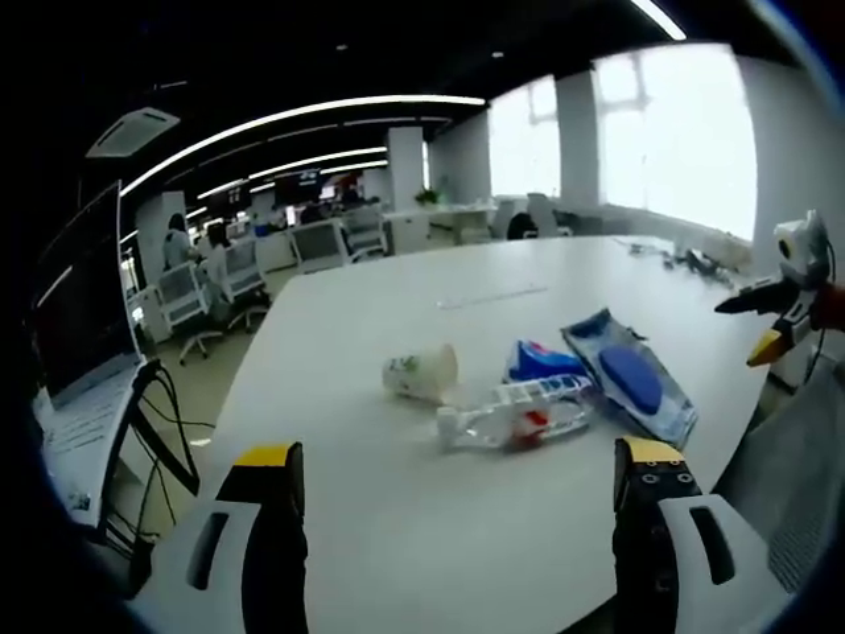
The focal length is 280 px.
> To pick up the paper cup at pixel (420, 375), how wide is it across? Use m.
Probably around 0.059 m.
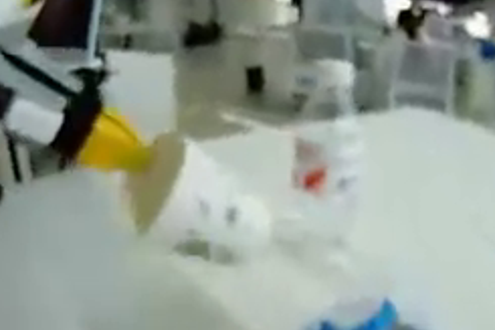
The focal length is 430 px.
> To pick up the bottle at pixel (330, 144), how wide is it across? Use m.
Probably around 0.061 m.
